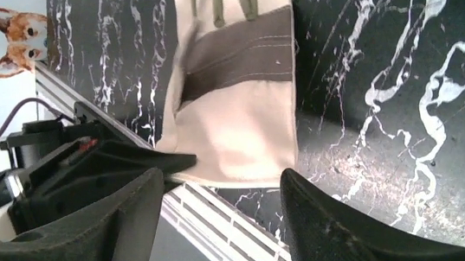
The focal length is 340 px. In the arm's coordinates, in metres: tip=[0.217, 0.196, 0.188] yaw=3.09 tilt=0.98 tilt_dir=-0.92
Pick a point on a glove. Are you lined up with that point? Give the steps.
Glove: pixel (231, 94)
Going straight down, the gripper lands at: (374, 127)
Offset right in the picture: about -0.099 m
Offset up in the picture: about 0.024 m
Picture right, in the arm's axes = (cos(yaw), sin(yaw)) = (cos(3.09), sin(3.09)) = (-0.999, 0.052)
Picture up, in the arm's axes = (-sin(yaw), cos(yaw)) = (-0.052, -0.999)
Move = offset right * picture right + offset up * picture up = -0.099 * (-0.999, 0.052) + 0.024 * (-0.052, -0.999) = (0.098, -0.029) m
Goal = tip + move = (0.217, 0.196) + (0.098, -0.029) = (0.315, 0.167) m
Distance to move = sqrt(0.098^2 + (-0.029)^2) = 0.102 m
Lined up (within 0.02 m)? 0.102 >= 0.02, so no
